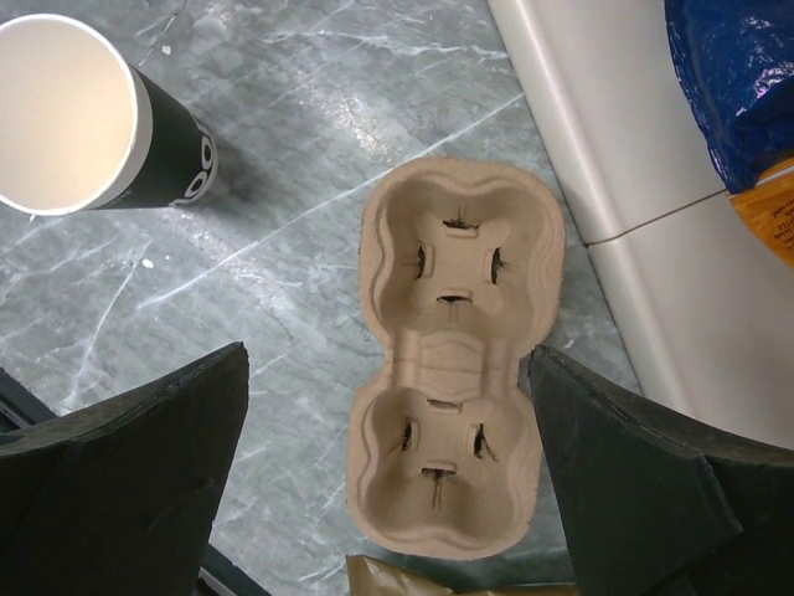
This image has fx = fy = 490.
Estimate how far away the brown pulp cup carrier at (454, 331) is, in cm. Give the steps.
Real size ≈ 21.2 cm
Edge pixels: (433, 555), (470, 162)
Apparent size = √((470 − 433)² + (555 − 162)²) = 395 px
Depth = focal length × real size ÷ apparent size = 490 × 21.2 ÷ 395 = 26.3 cm
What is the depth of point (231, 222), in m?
0.328
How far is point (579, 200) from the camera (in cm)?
28.8
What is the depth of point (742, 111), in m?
0.231
